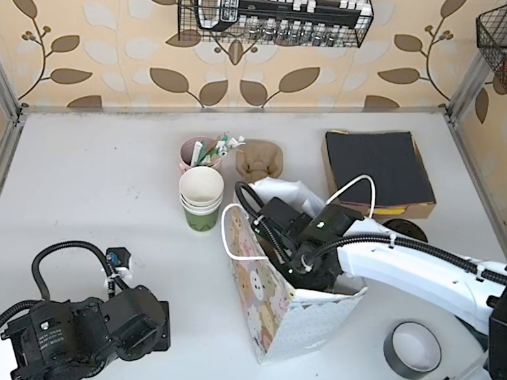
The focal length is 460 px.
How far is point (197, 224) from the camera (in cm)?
96.7
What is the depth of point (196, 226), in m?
0.97
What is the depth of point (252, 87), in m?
1.21
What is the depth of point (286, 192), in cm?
79.1
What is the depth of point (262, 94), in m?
1.23
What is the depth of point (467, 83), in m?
1.17
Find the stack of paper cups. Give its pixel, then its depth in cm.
(200, 191), 96.7 cm
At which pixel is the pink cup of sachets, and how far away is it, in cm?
(194, 150), 90.0 cm
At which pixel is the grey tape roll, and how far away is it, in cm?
(392, 360), 80.8 cm
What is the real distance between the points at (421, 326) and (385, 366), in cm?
9.7
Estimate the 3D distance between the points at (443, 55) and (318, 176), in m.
0.42
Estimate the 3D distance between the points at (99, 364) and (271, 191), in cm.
38.9
